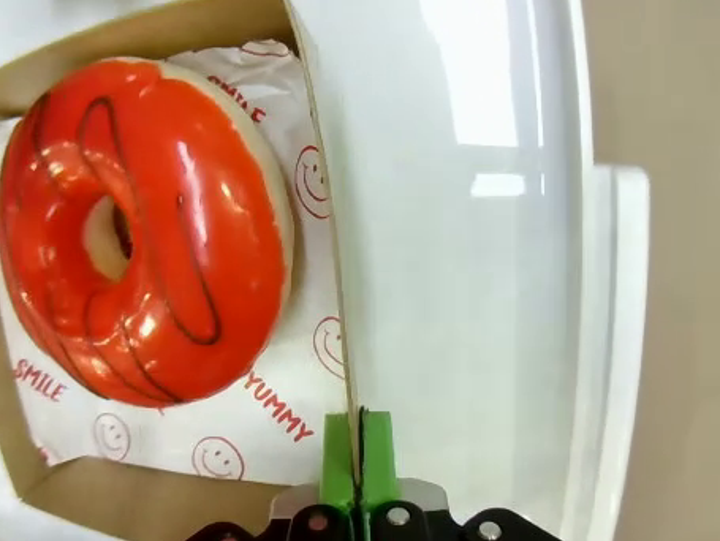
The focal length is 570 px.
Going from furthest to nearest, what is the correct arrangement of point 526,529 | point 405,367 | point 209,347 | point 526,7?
point 405,367 > point 526,7 > point 209,347 > point 526,529

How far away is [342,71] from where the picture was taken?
171 millimetres

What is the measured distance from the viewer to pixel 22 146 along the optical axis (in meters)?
0.131

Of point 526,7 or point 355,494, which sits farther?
point 526,7

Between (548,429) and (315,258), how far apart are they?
0.098m

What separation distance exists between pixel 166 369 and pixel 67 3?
14.8cm

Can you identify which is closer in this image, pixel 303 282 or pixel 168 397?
pixel 168 397

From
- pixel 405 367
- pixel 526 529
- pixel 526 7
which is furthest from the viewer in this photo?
pixel 405 367

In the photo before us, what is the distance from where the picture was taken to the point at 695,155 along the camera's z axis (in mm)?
165

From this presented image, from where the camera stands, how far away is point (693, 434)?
183 millimetres

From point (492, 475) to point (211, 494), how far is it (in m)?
0.096

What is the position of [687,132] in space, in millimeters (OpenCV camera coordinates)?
(108, -45, 164)

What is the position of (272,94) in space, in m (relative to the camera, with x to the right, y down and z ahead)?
(-0.022, -0.045, 0.141)

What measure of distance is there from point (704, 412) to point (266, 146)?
0.579ft

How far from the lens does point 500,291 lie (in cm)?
17.6

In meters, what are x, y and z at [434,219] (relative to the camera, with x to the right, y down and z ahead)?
(0.023, -0.016, 0.175)

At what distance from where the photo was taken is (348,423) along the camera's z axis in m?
0.131

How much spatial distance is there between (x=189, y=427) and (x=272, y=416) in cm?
3.1

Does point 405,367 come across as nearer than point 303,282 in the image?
No

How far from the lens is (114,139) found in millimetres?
122

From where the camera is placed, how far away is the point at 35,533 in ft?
0.767

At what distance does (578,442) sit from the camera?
0.546 feet

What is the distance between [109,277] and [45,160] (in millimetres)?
36
